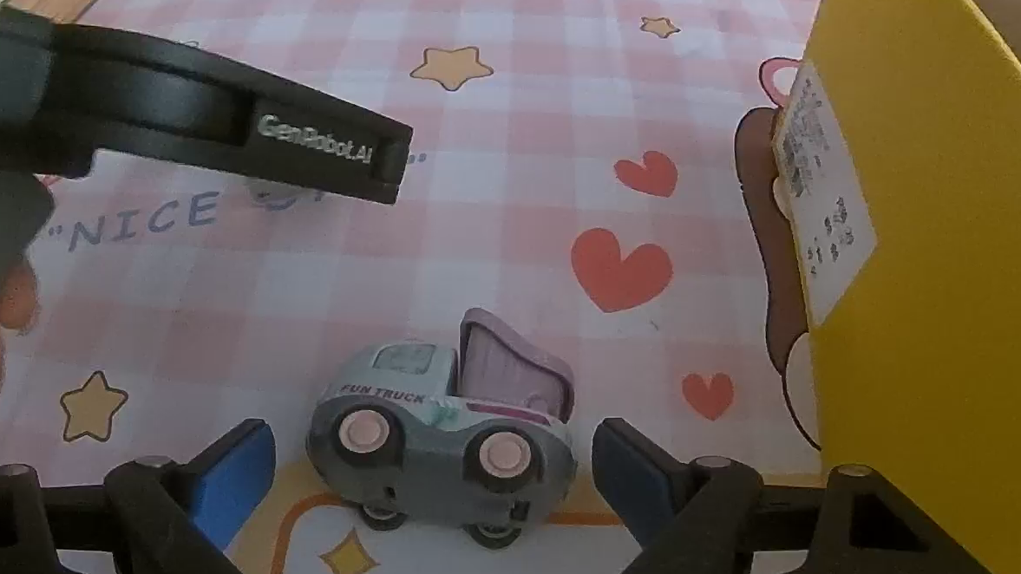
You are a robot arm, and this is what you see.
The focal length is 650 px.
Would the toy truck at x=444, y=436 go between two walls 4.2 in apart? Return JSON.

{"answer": true}

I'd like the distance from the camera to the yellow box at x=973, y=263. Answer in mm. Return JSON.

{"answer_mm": 99}

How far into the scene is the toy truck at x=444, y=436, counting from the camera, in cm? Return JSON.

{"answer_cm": 13.4}

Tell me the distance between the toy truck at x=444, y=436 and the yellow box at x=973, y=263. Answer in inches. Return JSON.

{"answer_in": 4.7}

